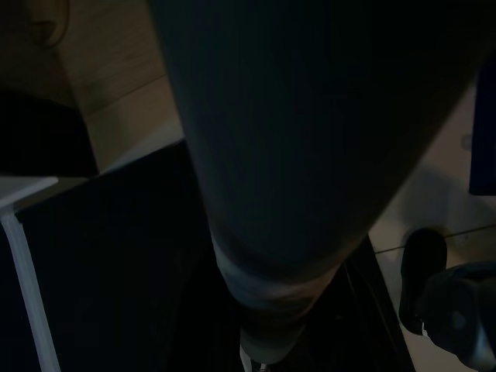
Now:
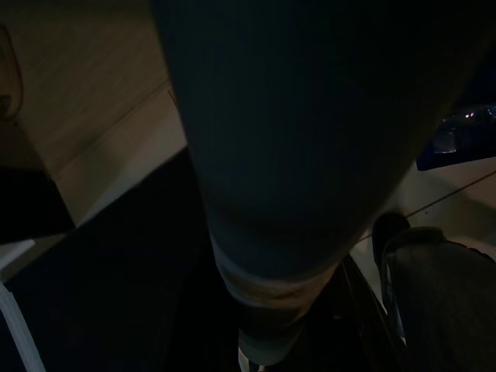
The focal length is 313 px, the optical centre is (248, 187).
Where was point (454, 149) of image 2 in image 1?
out of view
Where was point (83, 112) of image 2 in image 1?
[129, 57]
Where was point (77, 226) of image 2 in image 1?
[100, 173]
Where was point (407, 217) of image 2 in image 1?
[445, 237]
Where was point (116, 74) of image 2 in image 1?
hidden
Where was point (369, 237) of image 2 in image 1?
[400, 248]
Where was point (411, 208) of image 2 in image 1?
[452, 230]
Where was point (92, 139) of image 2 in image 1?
[133, 87]
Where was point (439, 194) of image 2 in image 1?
[484, 222]
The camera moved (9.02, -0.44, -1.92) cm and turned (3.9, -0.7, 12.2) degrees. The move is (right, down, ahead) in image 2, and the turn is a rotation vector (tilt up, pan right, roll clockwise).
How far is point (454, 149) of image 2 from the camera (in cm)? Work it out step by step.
In image 1: out of view, so can't triangulate
Depth ~ 53.8 cm
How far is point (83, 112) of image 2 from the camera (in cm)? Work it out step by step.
In image 1: (129, 57)
Lens distortion: small
Without the rotation = (129, 57) rotated by (-3.9, 0.7, -12.2) degrees = (114, 108)
Disparity in x = 114 - 83 = 31 px
Pixels from centre = 114 - 248 = -134 px
Depth = (focal length * move right - pixels from centre * move ahead) / disparity = (313 * 9.02 - (-134) * (-1.92)) / 31 = (2823.26 - 257.28) / 31 = 2565.98 / 31 = 82.8 cm
